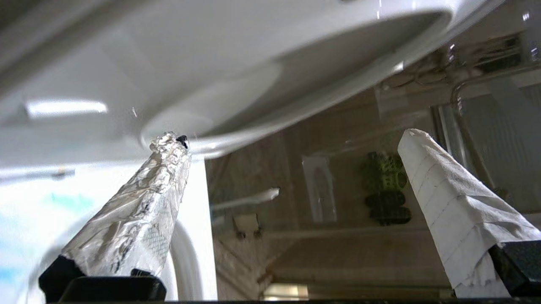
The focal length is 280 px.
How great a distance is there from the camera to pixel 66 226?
0.304m

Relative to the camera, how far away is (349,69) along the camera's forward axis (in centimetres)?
32.1

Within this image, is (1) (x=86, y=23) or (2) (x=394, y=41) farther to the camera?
(2) (x=394, y=41)

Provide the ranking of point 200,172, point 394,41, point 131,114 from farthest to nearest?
point 200,172, point 394,41, point 131,114

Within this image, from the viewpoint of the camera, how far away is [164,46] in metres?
0.139

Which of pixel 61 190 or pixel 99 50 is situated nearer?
pixel 99 50

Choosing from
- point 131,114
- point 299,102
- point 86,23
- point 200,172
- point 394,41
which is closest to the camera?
point 86,23

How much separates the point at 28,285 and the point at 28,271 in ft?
0.045

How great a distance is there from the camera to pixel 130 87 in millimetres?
165

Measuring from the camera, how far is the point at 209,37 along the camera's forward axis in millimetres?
143

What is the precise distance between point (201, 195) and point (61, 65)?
1.352 feet

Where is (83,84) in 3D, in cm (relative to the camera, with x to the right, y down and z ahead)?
(-10.1, -3.9, 14.7)

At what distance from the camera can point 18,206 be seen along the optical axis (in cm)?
26.9

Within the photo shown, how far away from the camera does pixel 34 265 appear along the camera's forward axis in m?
0.271

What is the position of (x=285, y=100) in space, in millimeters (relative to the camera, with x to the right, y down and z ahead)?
(20, -75, 368)

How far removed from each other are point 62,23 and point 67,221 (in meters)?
0.267

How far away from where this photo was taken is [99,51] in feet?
0.416

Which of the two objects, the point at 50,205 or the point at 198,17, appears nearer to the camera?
the point at 198,17

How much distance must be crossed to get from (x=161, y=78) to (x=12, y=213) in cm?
23.2

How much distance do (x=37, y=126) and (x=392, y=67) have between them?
328 mm

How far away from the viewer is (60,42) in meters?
0.121

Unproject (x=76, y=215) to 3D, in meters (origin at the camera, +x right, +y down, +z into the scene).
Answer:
(-0.225, 0.068, 0.315)

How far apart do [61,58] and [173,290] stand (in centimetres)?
49.7
